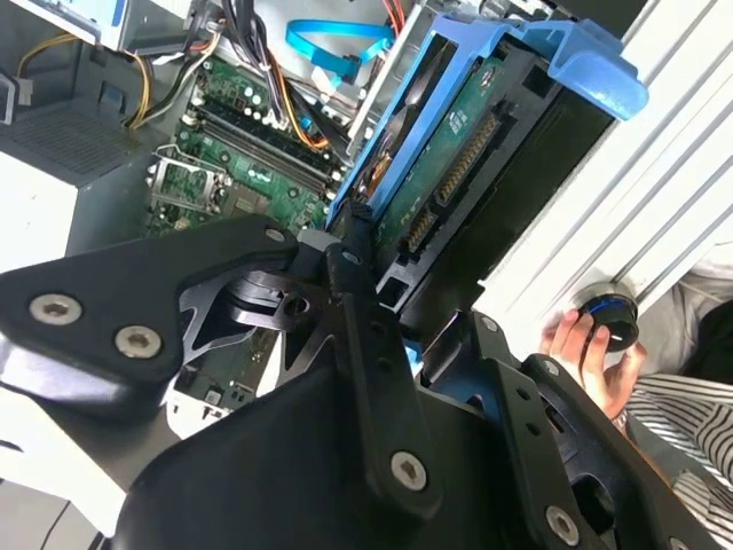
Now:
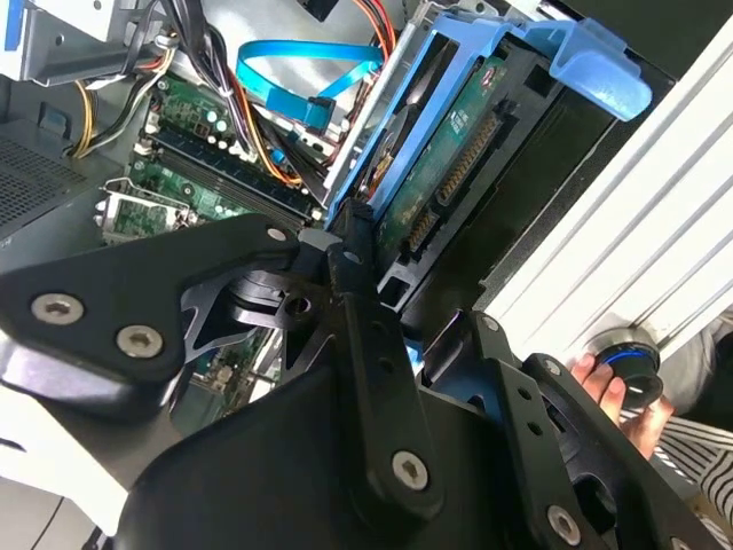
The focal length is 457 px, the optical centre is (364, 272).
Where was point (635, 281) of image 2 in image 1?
[614, 239]
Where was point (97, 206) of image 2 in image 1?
[149, 169]
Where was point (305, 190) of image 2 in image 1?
[326, 155]
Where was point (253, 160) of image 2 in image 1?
[283, 128]
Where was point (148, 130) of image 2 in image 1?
[195, 102]
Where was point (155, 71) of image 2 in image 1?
[202, 52]
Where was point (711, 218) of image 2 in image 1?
[678, 181]
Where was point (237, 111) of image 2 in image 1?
[274, 84]
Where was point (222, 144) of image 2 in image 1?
[257, 116]
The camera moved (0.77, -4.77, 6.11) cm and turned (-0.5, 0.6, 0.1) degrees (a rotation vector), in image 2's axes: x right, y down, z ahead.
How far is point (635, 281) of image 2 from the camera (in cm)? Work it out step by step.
Same point in image 1: (614, 239)
Lens distortion: small
Without the rotation = (614, 239) rotated by (0.5, -0.6, -0.1) degrees = (608, 235)
Shift in y = 235 - 281 = -46 px
Pixels from centre = 235 - 272 = -37 px
Depth = (focal length · move down - pixels from centre · move ahead) / shift = (457 · (-4.77) - (-37) · 6.11) / (-46) = (-2179.89 - (-226.07)) / (-46) = -1953.82 / (-46) = 42.5 cm
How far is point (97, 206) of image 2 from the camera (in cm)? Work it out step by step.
Same point in image 1: (149, 169)
Lens distortion: small
Without the rotation = (149, 169) rotated by (0.5, -0.6, -0.1) degrees = (143, 165)
Shift in x = 143 - 97 = 46 px
Pixels from centre = 143 - 364 = -221 px
Depth = (focal length · move right - pixels from centre · move ahead) / shift = (457 · 0.77 - (-221) · 6.11) / 46 = (351.89 - (-1350.31)) / 46 = 1702.2 / 46 = 37.0 cm
